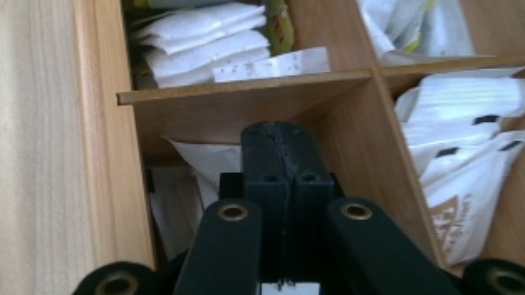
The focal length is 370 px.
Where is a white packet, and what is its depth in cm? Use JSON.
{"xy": [304, 62], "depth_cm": 12.3}
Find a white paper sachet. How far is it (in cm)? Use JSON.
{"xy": [463, 193], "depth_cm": 11.9}
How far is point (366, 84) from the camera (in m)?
0.11
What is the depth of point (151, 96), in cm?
9.0
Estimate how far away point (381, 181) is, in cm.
10.7
